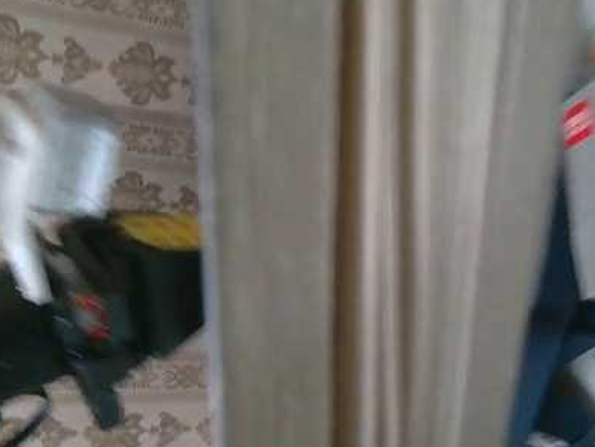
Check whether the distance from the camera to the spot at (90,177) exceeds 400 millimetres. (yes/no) No
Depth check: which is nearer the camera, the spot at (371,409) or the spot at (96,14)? The spot at (371,409)
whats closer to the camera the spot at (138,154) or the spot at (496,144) The spot at (496,144)
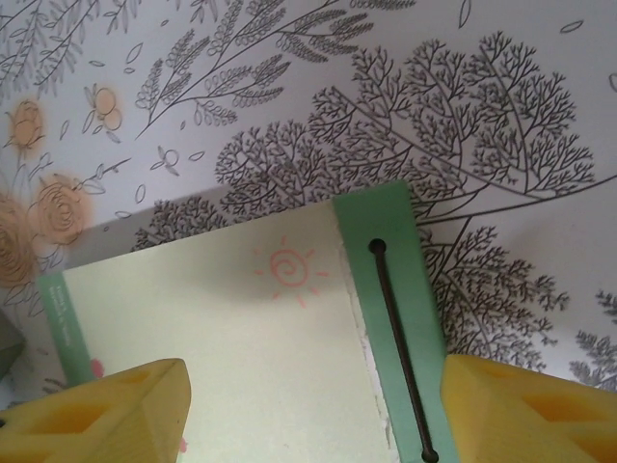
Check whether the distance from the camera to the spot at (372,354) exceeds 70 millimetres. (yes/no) Yes
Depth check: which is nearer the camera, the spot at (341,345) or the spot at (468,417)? The spot at (468,417)
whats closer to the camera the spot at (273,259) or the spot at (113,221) The spot at (273,259)
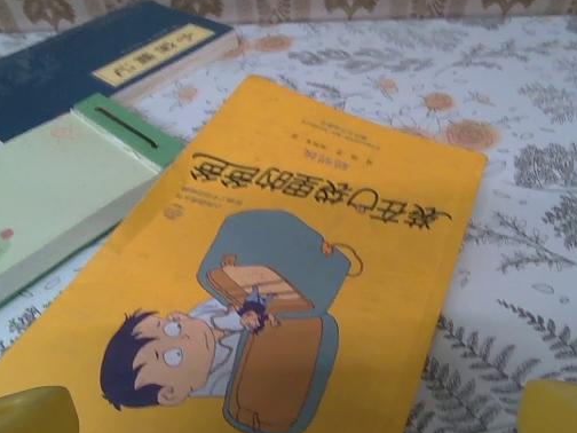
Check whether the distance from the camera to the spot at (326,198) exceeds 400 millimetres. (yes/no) No
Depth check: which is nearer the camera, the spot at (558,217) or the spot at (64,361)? The spot at (64,361)
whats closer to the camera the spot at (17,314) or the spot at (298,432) The spot at (298,432)
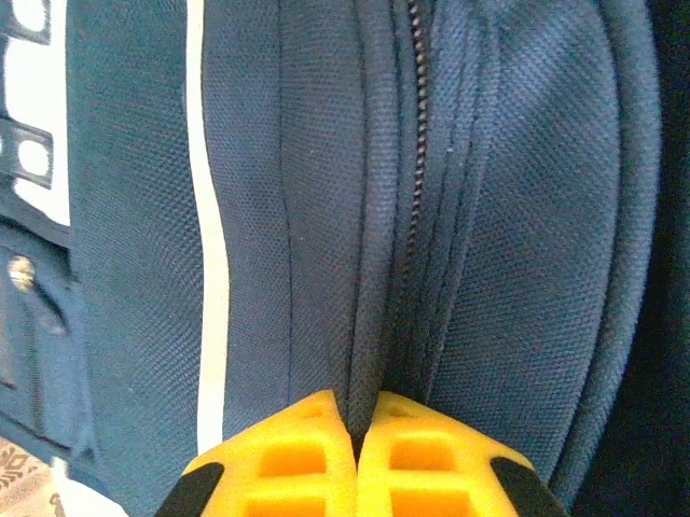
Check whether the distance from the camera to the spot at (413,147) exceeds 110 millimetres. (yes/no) No
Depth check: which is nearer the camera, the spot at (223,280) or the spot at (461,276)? The spot at (461,276)
